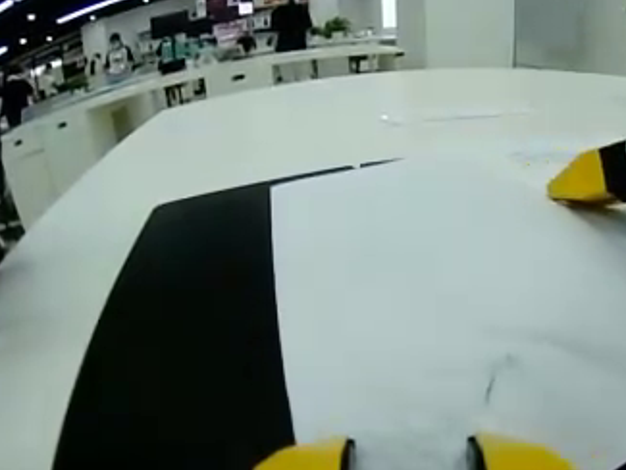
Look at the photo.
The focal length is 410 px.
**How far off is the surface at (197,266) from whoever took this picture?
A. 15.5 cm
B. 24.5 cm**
B

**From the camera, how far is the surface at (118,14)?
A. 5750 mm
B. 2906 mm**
A

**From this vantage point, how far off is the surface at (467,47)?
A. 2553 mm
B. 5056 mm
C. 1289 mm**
A

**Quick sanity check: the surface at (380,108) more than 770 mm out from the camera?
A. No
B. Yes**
A

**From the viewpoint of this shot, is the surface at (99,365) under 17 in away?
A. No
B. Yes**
B

